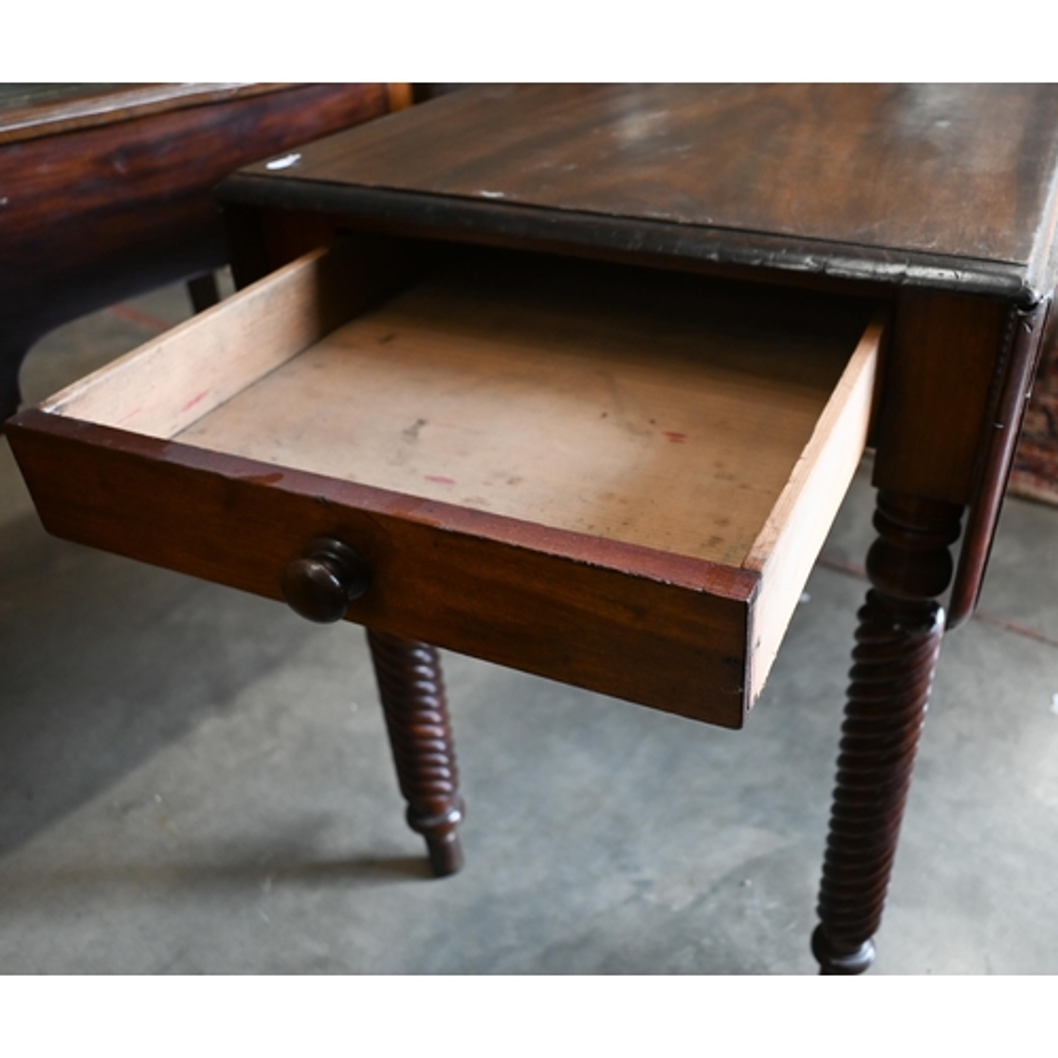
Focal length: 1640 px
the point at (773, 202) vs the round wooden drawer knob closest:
The round wooden drawer knob
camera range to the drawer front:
83.6 cm
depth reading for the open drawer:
97.3 cm
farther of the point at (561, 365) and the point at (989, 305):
The point at (561, 365)
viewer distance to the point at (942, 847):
142.4 cm
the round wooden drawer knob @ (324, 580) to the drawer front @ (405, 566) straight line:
4.1 cm
